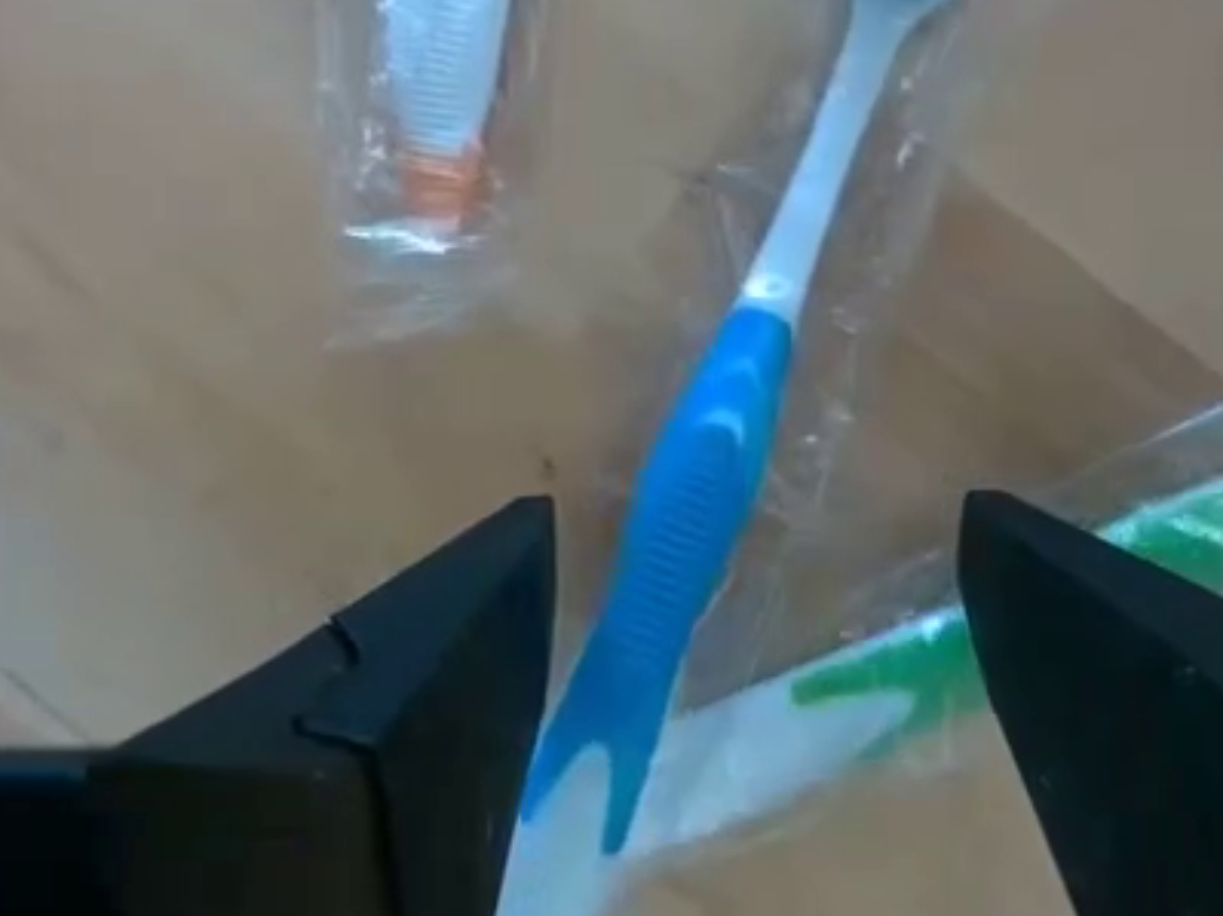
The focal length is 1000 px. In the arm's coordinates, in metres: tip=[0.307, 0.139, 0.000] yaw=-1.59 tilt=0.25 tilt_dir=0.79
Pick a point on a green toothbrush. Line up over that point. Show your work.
Green toothbrush: pixel (1218, 537)
Going straight down, the gripper lands at: (788, 527)
Error right in the image ≈ 0.045 m
Error up in the image ≈ 0.003 m
Image right, in the arm's axes = (cos(yaw), sin(yaw)) = (cos(-1.59), sin(-1.59)) = (-0.019, -1.000)
Image up, in the arm's axes = (-sin(yaw), cos(yaw)) = (1.000, -0.019)
Move = error right · image right + error up · image up = 0.045 · (-0.019, -1.000) + 0.003 · (1.000, -0.019) = (0.002, -0.045) m
New position = tip + move = (0.307, 0.139) + (0.002, -0.045) = (0.309, 0.094) m
Length of the move = √(0.002² + (-0.045)²) = 0.045 m
Lined up already (within 0.02 m)? 0.045 ≥ 0.02, so no
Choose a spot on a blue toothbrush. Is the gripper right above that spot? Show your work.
Blue toothbrush: pixel (740, 384)
Going straight down, the gripper lands at: (788, 527)
Error right in the image ≈ -0.004 m
Error up in the image ≈ 0.018 m
Image right, in the arm's axes = (cos(yaw), sin(yaw)) = (cos(-1.59), sin(-1.59)) = (-0.019, -1.000)
Image up, in the arm's axes = (-sin(yaw), cos(yaw)) = (1.000, -0.019)
Move = error right · image right + error up · image up = -0.004 · (-0.019, -1.000) + 0.018 · (1.000, -0.019) = (0.018, 0.004) m
New position = tip + move = (0.307, 0.139) + (0.018, 0.004) = (0.325, 0.143) m
Length of the move = √(0.018² + 0.004²) = 0.018 m
Lined up (within 0.02 m)? 0.018 < 0.02, so yes
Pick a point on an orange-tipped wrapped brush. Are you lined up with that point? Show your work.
Orange-tipped wrapped brush: pixel (424, 44)
Going straight down, the gripper lands at: (788, 527)
Error right in the image ≈ -0.040 m
Error up in the image ≈ 0.053 m
Image right, in the arm's axes = (cos(yaw), sin(yaw)) = (cos(-1.59), sin(-1.59)) = (-0.019, -1.000)
Image up, in the arm's axes = (-sin(yaw), cos(yaw)) = (1.000, -0.019)
Move = error right · image right + error up · image up = -0.040 · (-0.019, -1.000) + 0.053 · (1.000, -0.019) = (0.054, 0.039) m
New position = tip + move = (0.307, 0.139) + (0.054, 0.039) = (0.361, 0.178) m
Length of the move = √(0.054² + 0.039²) = 0.067 m
Lined up (within 0.02 m)? 0.067 ≥ 0.02, so no
